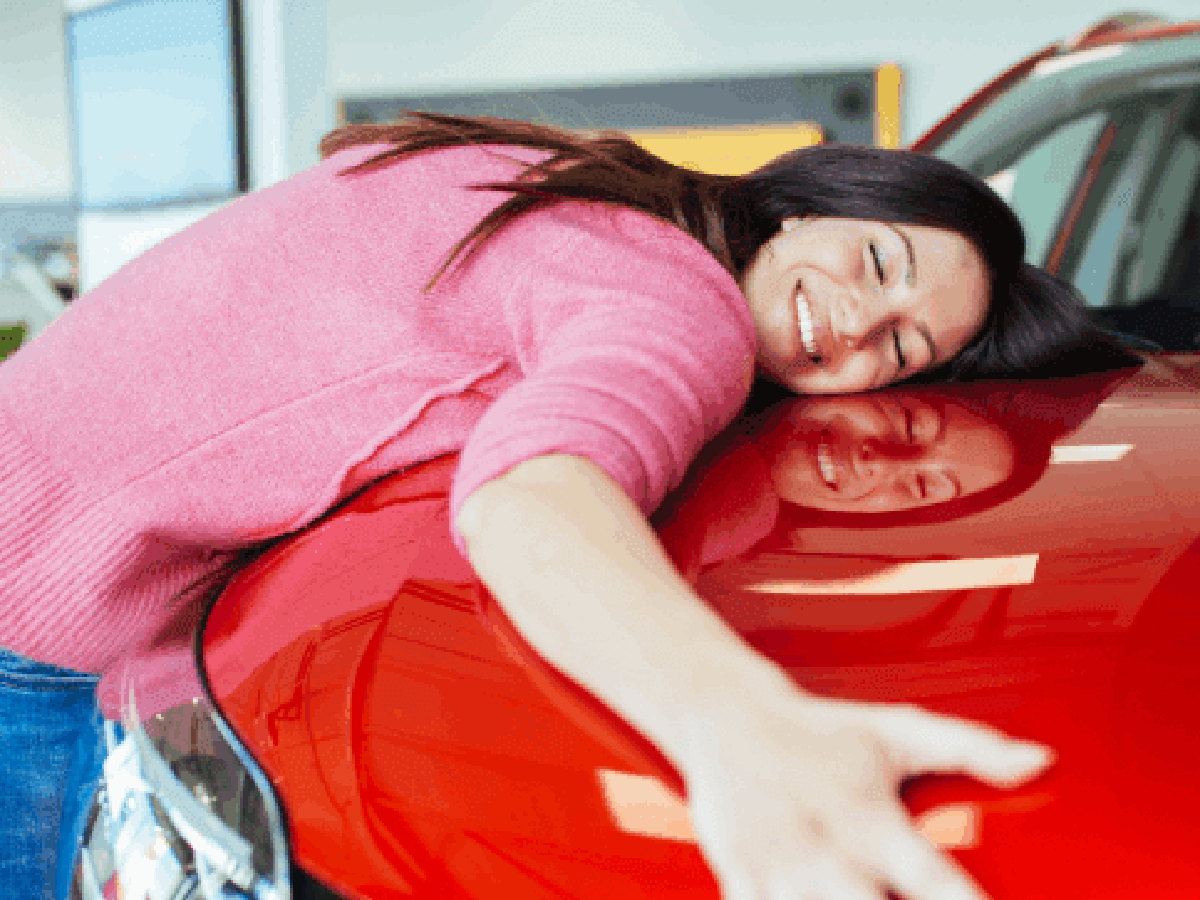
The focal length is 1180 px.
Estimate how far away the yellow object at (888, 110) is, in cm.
531.2
